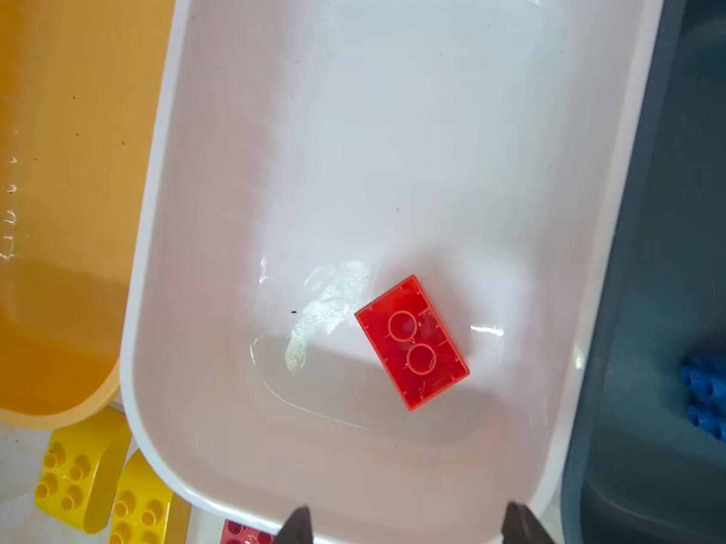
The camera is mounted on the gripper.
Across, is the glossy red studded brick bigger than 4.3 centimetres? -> no
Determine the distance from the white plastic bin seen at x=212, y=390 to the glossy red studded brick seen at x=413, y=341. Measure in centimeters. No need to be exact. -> 10 centimetres
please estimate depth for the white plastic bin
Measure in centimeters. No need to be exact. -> 19 centimetres
